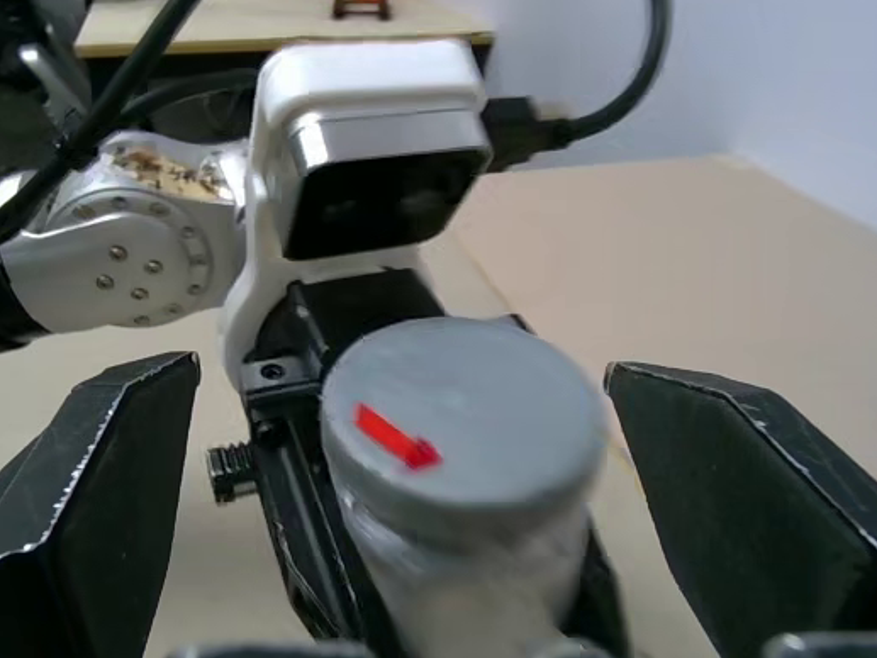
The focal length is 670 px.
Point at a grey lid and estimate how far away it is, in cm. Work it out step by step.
Location: (504, 406)
Opposite edges: (322, 441), (601, 418)
Apparent span = √((601 - 322)² + (441 - 418)²) = 280 px
Physical span ≈ 4.3 cm
Depth = focal length × physical span / apparent span = 670 × 4.3 / 280 = 10.3 cm
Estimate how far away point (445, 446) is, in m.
0.097
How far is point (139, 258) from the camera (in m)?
0.214
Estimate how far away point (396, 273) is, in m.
0.169
